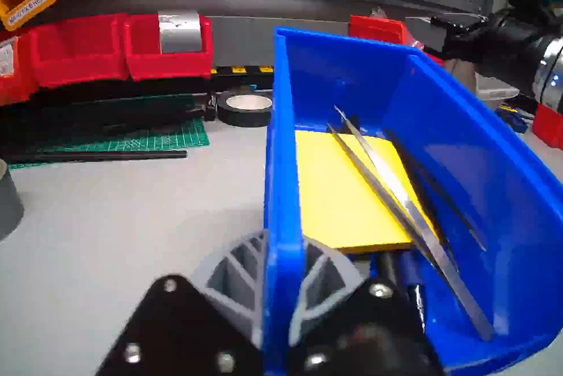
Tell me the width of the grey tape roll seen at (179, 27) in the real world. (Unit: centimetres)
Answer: Somewhere near 4.9cm.
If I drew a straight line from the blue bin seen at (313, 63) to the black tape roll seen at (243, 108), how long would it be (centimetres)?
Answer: Estimated: 27.7cm.
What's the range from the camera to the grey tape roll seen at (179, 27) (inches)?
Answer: 12.6in or so.
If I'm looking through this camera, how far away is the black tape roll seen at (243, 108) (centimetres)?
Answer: I'd say 46.5cm.
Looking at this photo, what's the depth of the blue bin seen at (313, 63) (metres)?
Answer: The blue bin seen at (313, 63) sits about 0.202m away.
